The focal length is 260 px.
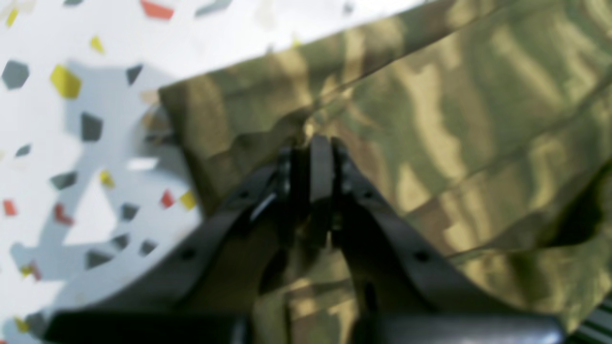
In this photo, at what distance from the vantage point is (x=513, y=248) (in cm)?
16.6

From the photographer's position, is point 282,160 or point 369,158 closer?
point 282,160

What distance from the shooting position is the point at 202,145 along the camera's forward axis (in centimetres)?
12.2

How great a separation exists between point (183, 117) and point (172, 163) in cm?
2.2

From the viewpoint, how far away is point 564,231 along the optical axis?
0.175 meters

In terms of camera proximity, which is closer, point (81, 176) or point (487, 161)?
point (81, 176)

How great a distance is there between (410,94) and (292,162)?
3.40 inches

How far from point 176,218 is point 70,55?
0.276 ft

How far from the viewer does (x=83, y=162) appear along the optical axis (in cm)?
11.4

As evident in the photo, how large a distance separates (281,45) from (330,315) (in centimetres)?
14.3

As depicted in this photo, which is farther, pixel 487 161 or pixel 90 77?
pixel 487 161

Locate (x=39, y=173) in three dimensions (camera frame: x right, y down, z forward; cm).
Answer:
(-11.8, -0.1, 11.1)

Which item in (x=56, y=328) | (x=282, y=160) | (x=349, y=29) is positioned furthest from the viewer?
(x=349, y=29)

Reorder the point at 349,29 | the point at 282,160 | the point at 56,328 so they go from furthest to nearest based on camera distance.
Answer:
1. the point at 349,29
2. the point at 282,160
3. the point at 56,328

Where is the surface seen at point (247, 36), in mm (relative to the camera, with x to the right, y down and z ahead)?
(-31, -67, 125)

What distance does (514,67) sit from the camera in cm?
15.6

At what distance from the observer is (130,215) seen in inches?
4.69

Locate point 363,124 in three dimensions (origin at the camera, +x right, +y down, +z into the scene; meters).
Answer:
(0.028, -0.027, 0.138)

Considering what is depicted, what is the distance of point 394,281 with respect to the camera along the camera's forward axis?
2.42 inches

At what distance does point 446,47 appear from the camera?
0.485 feet

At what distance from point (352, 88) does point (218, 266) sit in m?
0.109

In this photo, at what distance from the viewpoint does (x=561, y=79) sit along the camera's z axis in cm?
16.3

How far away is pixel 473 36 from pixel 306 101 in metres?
0.110
